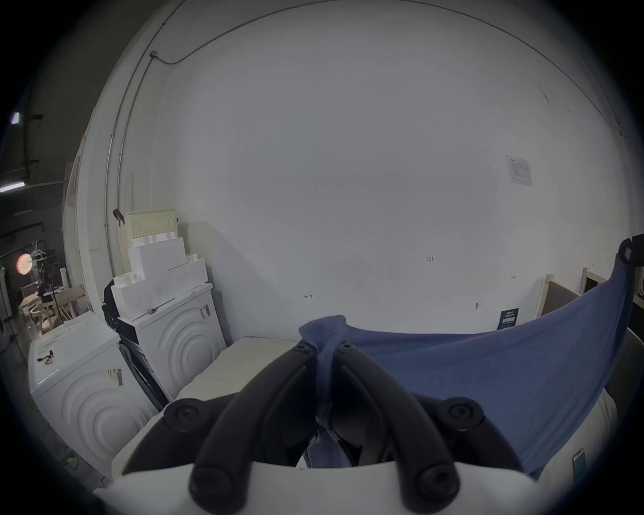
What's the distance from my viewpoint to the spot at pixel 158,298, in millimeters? It's roughly 690mm from the lens.
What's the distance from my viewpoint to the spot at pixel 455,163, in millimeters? It's roughly 737mm from the lens.
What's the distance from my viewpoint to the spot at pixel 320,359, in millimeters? It's roughly 89mm from the lens.
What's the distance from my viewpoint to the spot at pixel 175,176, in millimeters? It's roughly 1087mm from the lens.
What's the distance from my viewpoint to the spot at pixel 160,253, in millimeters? It's roughly 724mm from the lens.
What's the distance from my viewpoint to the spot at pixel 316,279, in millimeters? It's roughly 1006mm from the lens.
